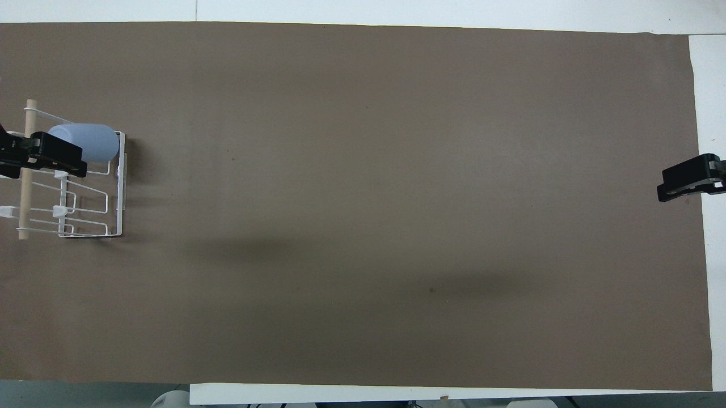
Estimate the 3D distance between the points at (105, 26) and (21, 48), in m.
0.198
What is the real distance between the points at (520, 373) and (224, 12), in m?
1.035
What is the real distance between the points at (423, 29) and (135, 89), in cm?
66.8
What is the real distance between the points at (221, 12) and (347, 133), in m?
0.406
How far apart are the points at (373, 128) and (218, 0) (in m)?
0.463
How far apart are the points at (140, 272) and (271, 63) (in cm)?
54.4
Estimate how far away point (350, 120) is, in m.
0.872
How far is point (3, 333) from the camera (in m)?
0.816
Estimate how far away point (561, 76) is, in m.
0.881
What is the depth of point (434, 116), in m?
0.874
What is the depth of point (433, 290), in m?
0.838
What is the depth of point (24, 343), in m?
0.816
